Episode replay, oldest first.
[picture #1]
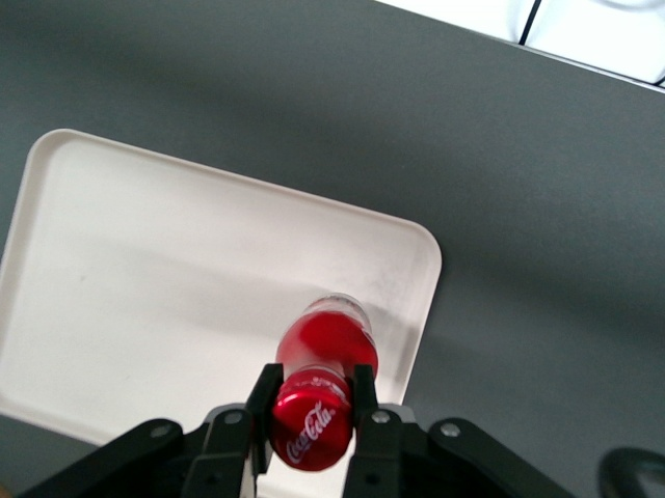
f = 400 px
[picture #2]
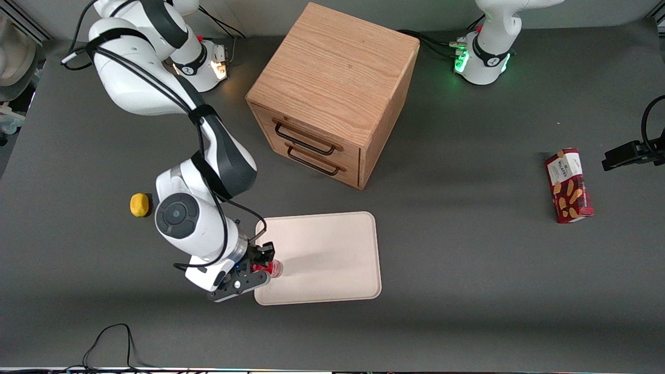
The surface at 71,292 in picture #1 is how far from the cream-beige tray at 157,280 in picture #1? Estimated: 0.082m.
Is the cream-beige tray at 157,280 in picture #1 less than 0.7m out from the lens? yes
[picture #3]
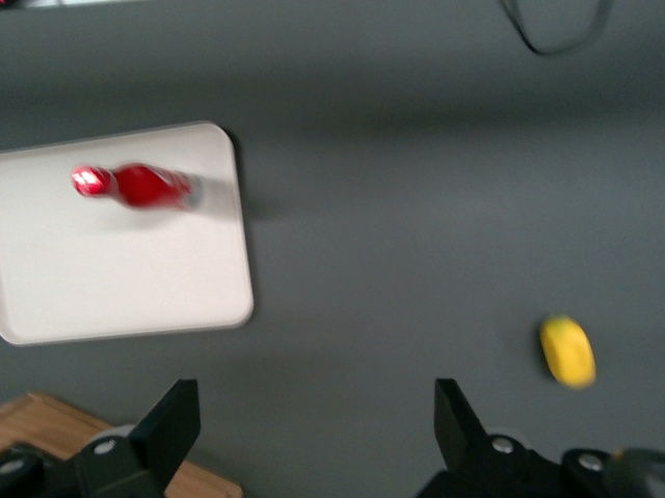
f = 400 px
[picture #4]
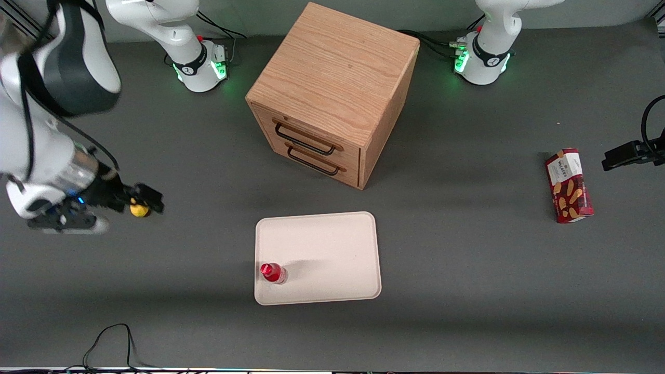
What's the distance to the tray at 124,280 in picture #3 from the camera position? I'd estimate 0.542m.
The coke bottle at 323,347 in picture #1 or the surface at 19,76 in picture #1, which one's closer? The coke bottle at 323,347 in picture #1.
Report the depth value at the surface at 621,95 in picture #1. 0.325m or so.
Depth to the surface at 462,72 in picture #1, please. Somewhere near 0.332m.
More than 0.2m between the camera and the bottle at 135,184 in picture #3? yes
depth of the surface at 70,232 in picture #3 Looks like 0.542m.
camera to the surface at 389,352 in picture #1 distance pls It's about 0.343m away.
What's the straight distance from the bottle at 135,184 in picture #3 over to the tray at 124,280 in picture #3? That's roughly 0.192m.
